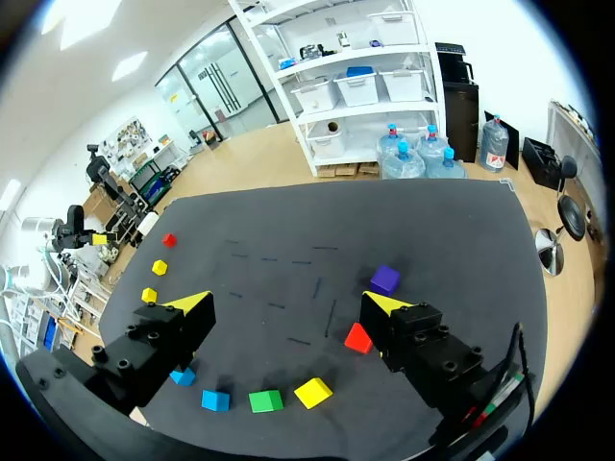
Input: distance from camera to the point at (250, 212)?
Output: 49.7 cm
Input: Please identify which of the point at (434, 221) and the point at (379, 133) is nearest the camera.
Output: the point at (434, 221)
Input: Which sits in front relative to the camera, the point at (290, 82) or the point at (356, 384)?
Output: the point at (356, 384)
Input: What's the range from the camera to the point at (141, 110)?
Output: 301.9 cm
